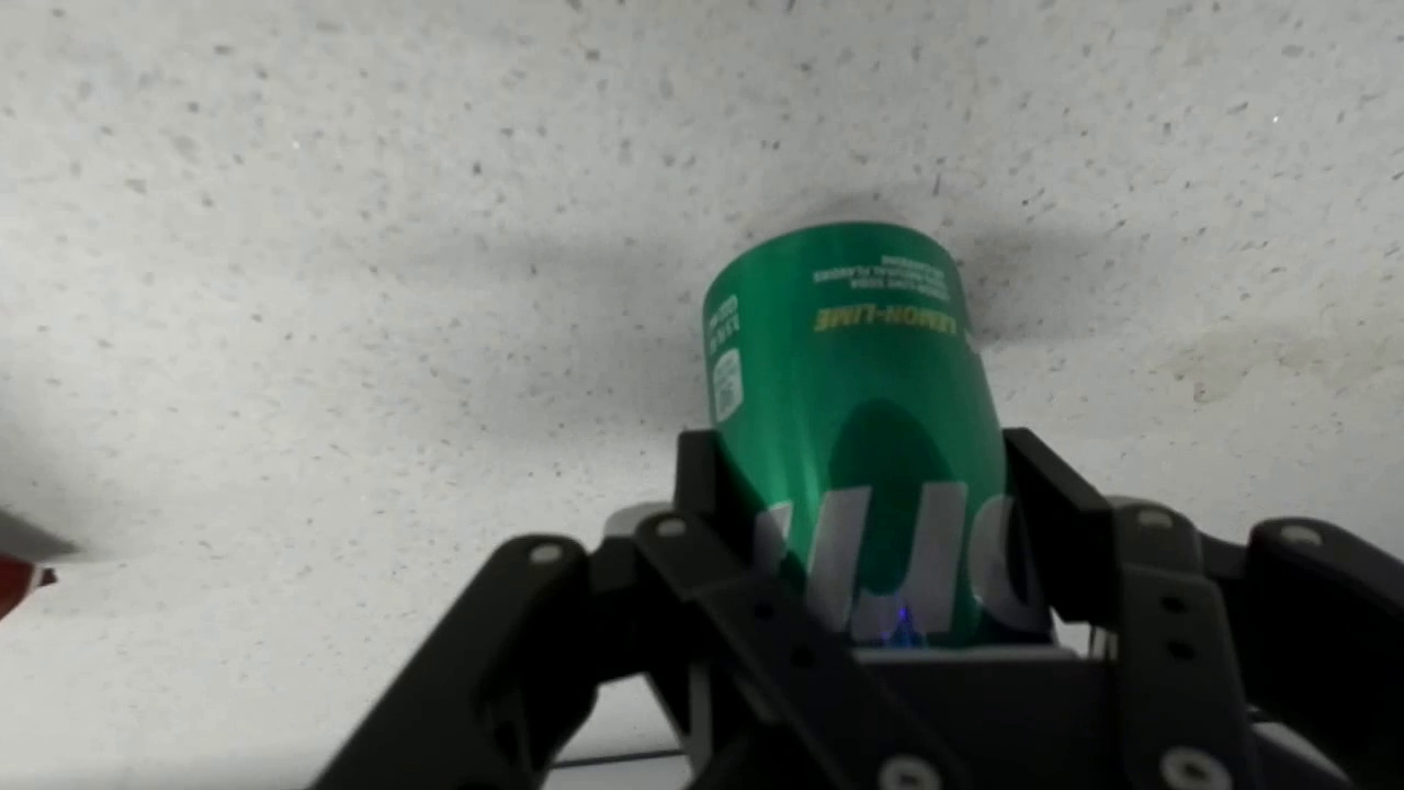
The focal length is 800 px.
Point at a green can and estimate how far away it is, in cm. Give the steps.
Location: (856, 420)
Endpoints: (742, 484), (995, 415)
Size in the image = √((995 − 742)² + (484 − 415)²) = 262 px
True size ≈ 4.7 cm
Distance from the camera = focal length × true size / size in the image = 800 × 4.7 / 262 = 14.4 cm
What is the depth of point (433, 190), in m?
0.164
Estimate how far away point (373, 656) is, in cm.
33.2
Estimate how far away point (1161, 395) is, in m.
0.254
